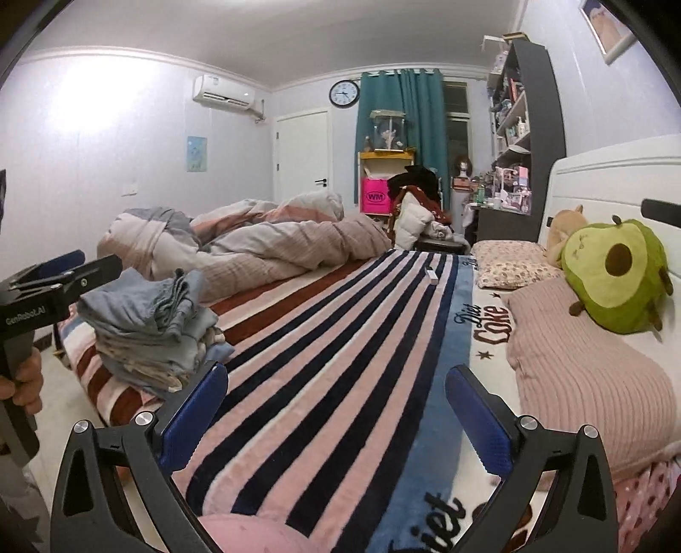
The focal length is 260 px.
Query: What is the depth value of the striped blanket at [324, 340], in m? Format: JSON
Result: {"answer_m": 0.57}
Query: If you measured straight from the striped blanket at [324, 340] to the point at [273, 177] with a ruler, what would you get, in m? Format: JSON
Result: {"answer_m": 3.58}
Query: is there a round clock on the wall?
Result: yes, there is
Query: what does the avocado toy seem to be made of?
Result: soft plush fabric
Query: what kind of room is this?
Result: a bedroom
